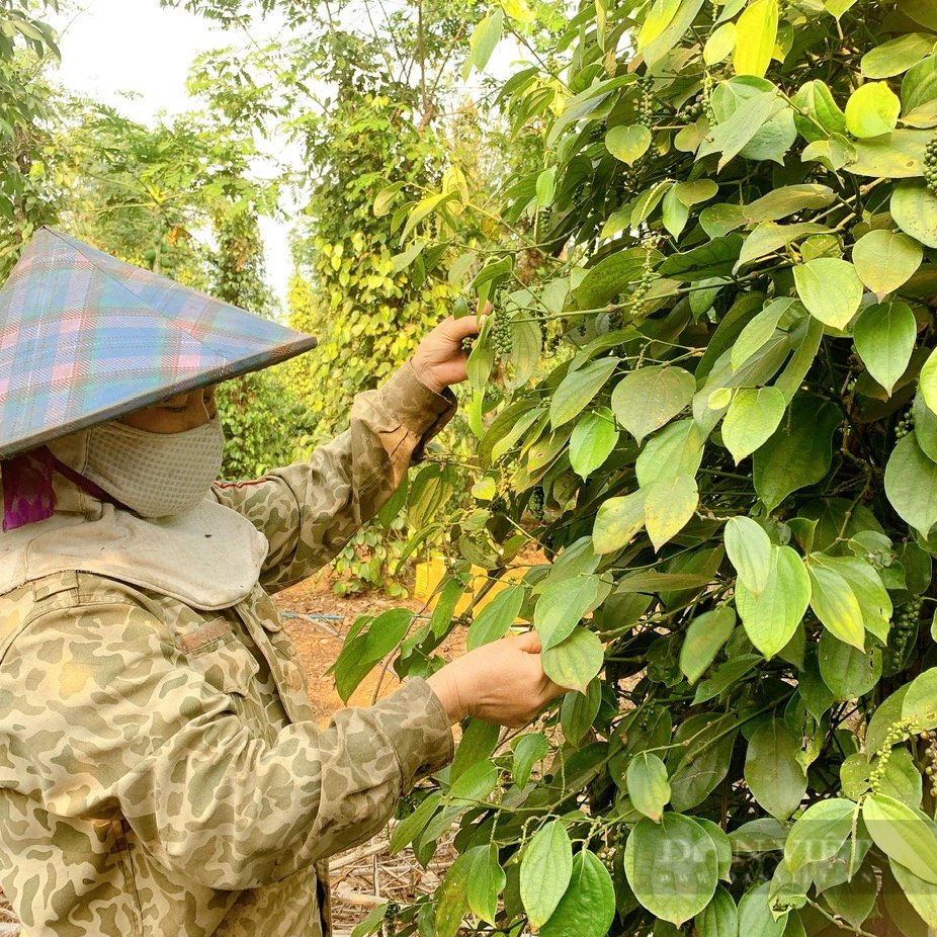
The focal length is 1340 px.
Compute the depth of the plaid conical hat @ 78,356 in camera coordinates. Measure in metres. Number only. 1.21
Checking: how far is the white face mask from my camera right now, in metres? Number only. 1.28
